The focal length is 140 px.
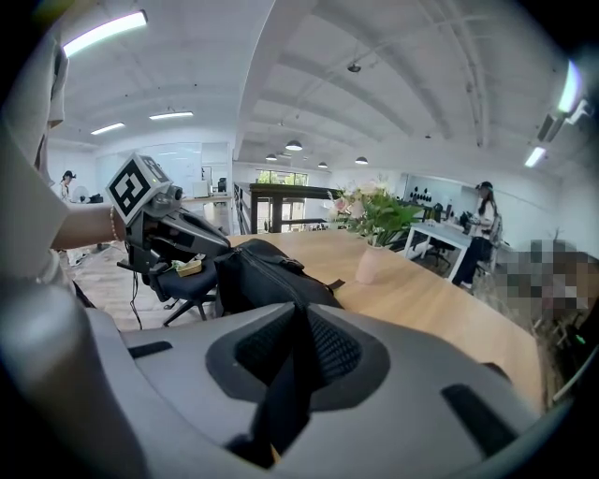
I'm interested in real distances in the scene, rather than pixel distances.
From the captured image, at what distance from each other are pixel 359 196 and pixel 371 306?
28.4 cm

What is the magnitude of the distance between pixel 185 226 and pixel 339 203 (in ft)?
1.099

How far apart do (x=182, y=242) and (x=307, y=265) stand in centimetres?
39.8

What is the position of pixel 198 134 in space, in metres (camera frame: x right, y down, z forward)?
(-3.241, -3.205, 3.310)

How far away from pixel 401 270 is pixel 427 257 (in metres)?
2.747

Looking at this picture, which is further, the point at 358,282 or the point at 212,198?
the point at 212,198

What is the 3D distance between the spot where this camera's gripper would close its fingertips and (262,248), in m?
0.153

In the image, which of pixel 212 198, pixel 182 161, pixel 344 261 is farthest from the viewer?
pixel 182 161

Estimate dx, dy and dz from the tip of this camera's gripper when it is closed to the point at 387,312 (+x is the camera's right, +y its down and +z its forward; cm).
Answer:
(22.8, 14.8, 19.7)

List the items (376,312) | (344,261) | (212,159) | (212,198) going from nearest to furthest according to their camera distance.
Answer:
(376,312) → (344,261) → (212,198) → (212,159)

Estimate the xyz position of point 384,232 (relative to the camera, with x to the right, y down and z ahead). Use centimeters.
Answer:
(22.9, -0.7, 35.7)

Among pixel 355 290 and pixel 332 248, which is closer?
pixel 355 290

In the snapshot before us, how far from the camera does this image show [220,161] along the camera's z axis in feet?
14.197

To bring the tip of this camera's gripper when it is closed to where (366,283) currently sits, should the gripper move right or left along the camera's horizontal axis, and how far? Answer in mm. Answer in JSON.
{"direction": "right", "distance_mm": 216}

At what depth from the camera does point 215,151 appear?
4.012 m

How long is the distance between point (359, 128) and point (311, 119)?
182.4cm

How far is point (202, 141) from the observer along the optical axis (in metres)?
3.531

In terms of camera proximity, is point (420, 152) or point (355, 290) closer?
point (355, 290)

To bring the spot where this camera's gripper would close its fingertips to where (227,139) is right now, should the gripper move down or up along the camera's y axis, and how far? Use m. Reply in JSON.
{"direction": "up", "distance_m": 3.219}

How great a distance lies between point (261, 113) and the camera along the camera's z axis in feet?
11.639

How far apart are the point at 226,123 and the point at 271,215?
15.772 ft

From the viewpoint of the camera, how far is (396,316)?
29.0 cm

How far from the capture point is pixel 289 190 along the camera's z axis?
2.725ft

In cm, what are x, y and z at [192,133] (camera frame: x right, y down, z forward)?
(-341.7, -320.5, 318.4)

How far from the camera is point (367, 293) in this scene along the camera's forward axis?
14.71 inches

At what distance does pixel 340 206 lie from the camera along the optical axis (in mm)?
360

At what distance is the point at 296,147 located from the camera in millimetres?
3888
